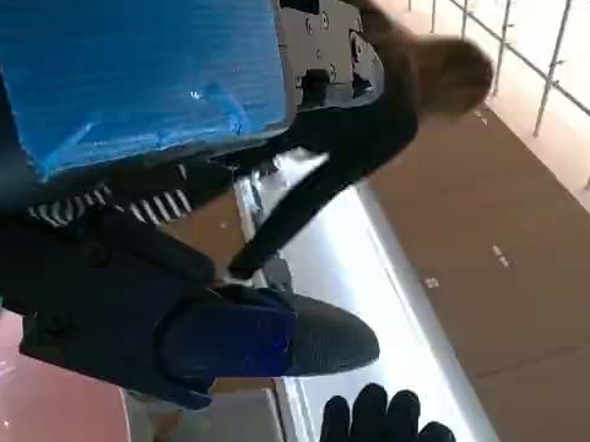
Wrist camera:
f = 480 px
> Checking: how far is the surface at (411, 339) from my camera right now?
221cm
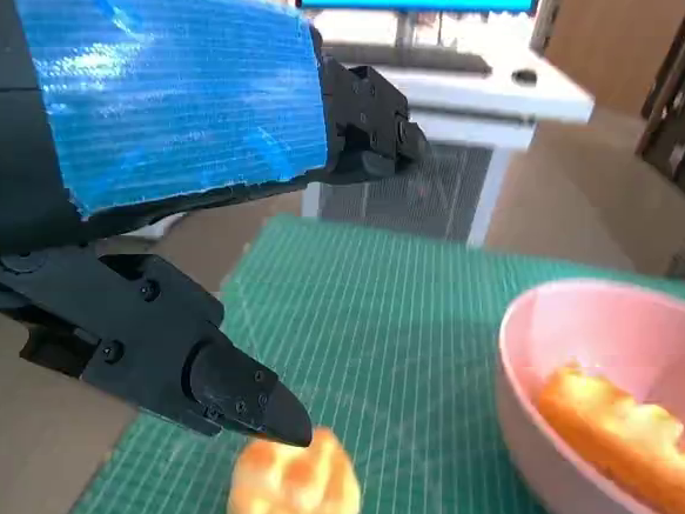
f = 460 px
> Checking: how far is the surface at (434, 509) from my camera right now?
29cm
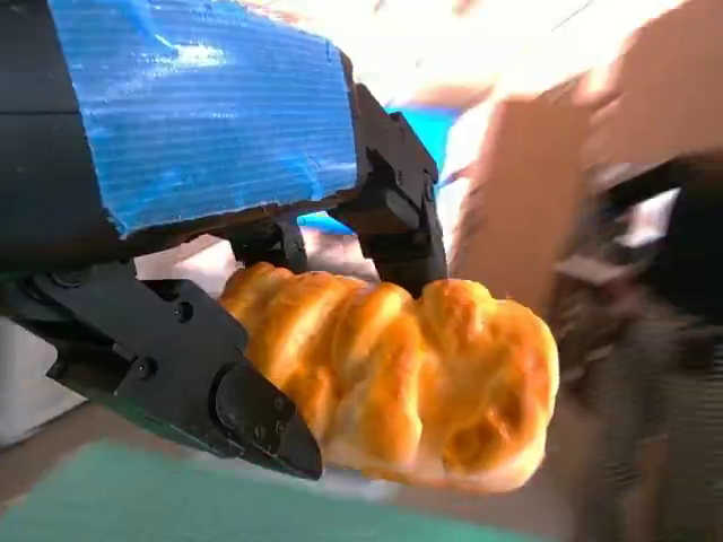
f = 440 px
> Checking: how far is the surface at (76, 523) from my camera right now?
31cm
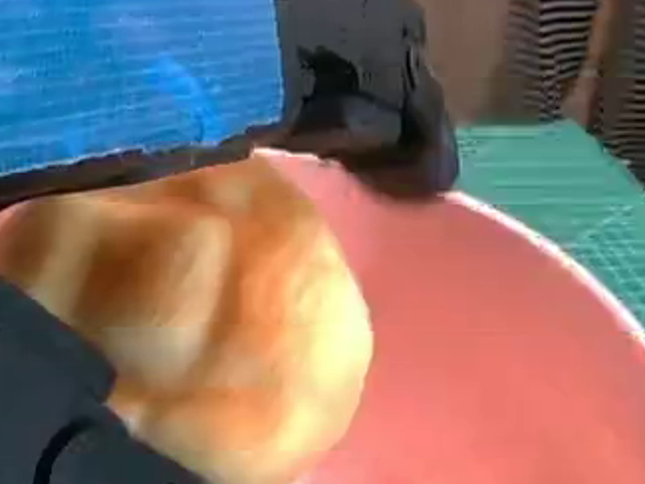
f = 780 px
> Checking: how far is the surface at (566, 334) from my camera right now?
21cm
